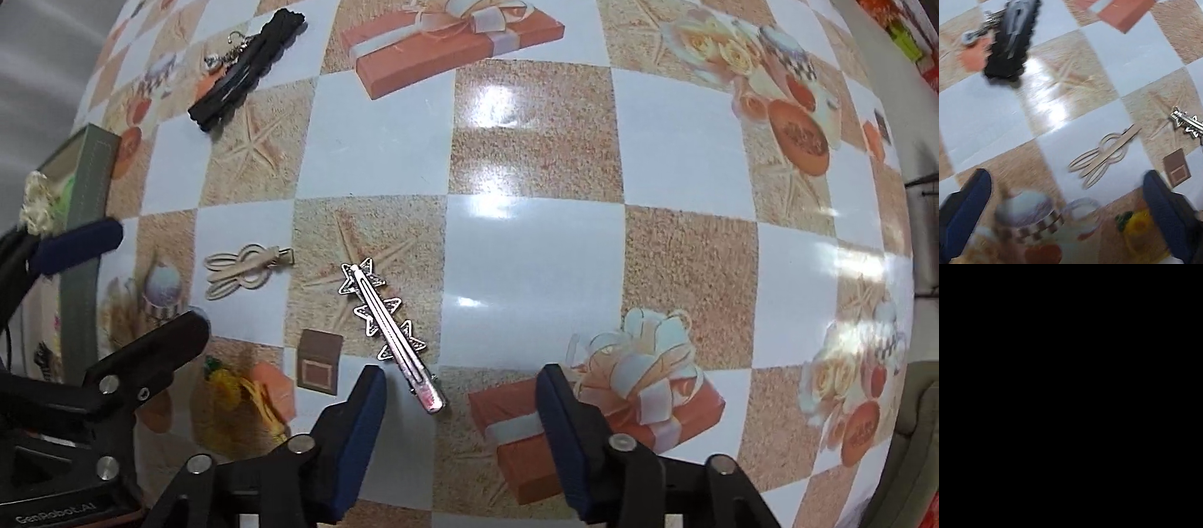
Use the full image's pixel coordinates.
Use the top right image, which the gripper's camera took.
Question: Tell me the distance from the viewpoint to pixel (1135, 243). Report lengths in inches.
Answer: 5.5 in

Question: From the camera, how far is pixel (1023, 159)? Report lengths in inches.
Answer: 5.7 in

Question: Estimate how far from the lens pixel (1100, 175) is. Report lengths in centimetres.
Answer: 14.6 cm

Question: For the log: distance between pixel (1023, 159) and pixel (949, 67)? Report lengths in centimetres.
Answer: 9.4 cm

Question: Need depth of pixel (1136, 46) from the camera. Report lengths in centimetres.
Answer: 15.7 cm

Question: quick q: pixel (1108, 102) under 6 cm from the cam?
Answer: No

